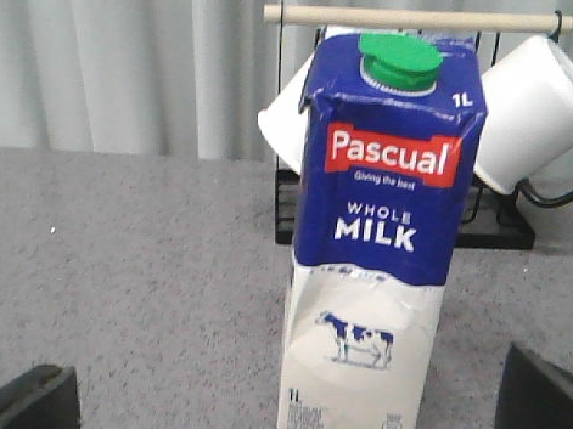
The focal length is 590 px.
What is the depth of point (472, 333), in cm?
42.2
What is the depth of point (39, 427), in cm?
8.4
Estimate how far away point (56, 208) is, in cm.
55.9
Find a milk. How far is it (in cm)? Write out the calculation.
Location: (389, 151)
Edge pixels: (295, 236), (451, 249)
Size in pixels = √((451 - 295)² + (249 - 236)²) = 157 px
Actual size ≈ 6.9 cm
Distance from the camera = focal length · actual size / size in pixels = 590 · 6.9 / 157 = 25.9 cm
